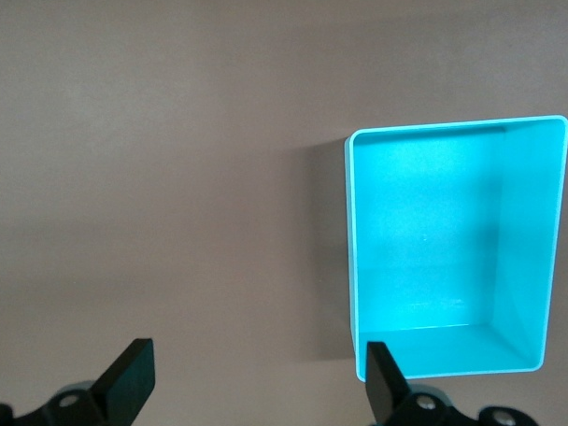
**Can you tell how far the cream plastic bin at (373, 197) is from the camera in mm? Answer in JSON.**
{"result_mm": null}

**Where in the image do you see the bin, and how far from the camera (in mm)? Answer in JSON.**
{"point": [353, 245], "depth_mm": 436}

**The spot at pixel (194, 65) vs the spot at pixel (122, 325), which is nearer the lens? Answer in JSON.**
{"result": "spot at pixel (194, 65)"}

